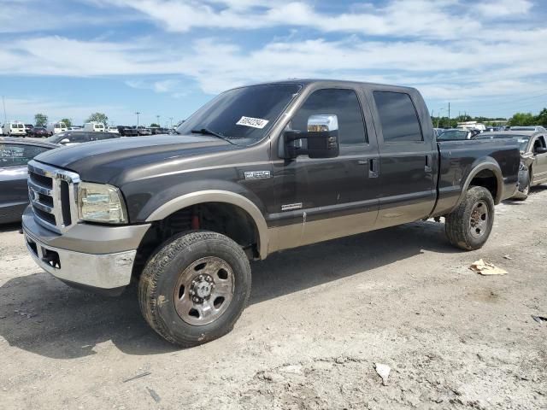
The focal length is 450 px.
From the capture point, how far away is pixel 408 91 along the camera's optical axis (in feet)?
17.0

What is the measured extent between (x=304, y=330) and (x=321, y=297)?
0.76 m

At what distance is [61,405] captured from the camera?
2.70 metres

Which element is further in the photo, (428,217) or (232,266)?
(428,217)

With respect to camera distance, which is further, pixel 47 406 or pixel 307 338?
pixel 307 338

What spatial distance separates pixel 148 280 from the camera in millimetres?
3137

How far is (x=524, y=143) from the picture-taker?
1098 cm

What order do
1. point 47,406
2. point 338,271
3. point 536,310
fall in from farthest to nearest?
point 338,271 → point 536,310 → point 47,406

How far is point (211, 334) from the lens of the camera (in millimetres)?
3414

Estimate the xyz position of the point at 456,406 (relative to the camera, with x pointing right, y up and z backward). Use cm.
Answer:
(108, -119, -268)

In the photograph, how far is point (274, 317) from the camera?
3928mm

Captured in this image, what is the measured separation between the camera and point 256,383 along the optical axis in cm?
291

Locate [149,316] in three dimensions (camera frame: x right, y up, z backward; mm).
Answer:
(-870, -780, -3168)

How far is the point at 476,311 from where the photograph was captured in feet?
13.3

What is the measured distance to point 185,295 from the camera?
3311 millimetres

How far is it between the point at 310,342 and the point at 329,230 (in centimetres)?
114

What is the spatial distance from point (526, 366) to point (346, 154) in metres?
2.21

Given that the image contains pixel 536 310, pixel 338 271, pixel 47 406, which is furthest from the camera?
pixel 338 271

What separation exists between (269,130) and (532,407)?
2.64m

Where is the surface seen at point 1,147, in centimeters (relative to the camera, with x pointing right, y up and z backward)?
(-428, 91, -712)

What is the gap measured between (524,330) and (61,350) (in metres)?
3.62

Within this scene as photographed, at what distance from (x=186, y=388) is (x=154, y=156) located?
1586 millimetres
